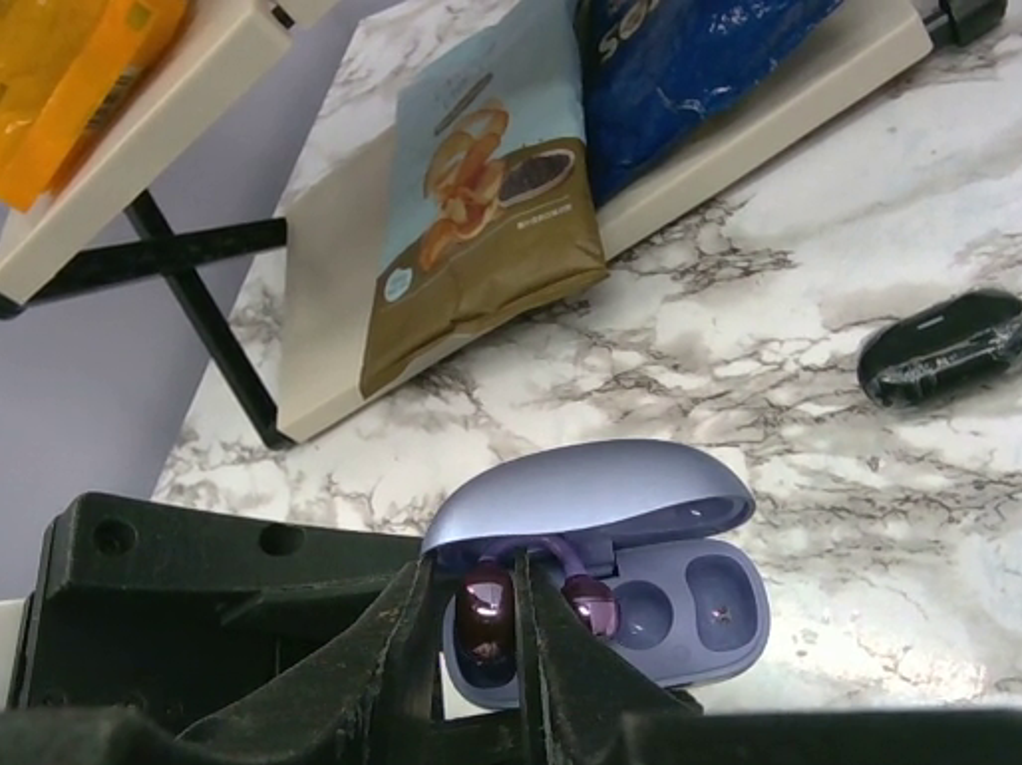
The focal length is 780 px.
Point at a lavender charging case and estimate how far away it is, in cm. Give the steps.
Pixel: (641, 505)
Opposite edges: (491, 471), (767, 612)
Apparent span = sqrt((767 - 491)**2 + (612 - 471)**2) = 310 px
Actual span ~ 5.8 cm
Distance from the camera = focal length * actual span / apparent span = 780 * 5.8 / 310 = 14.6 cm
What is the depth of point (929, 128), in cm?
37.7
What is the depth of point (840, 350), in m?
0.36
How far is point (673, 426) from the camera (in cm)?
40.4
